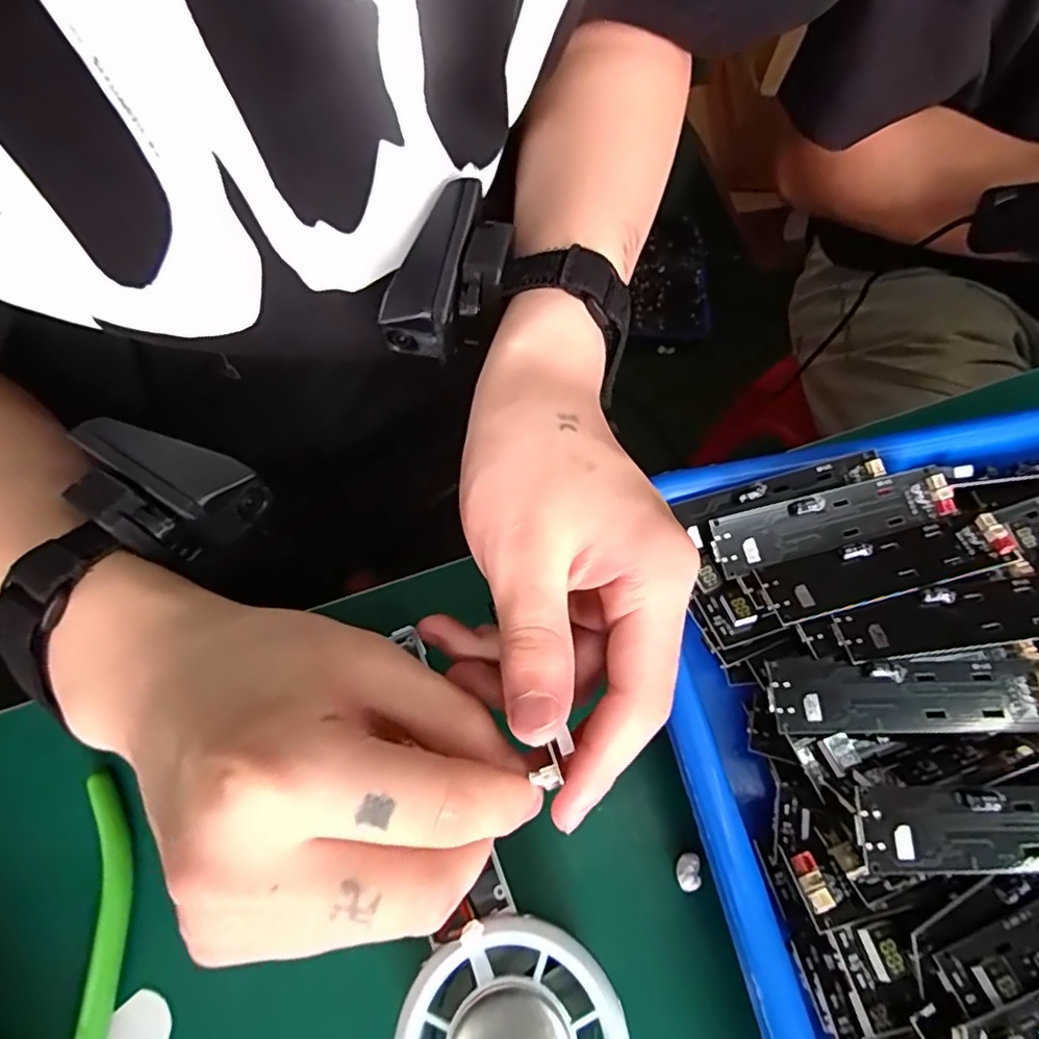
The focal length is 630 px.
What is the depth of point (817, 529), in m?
0.234
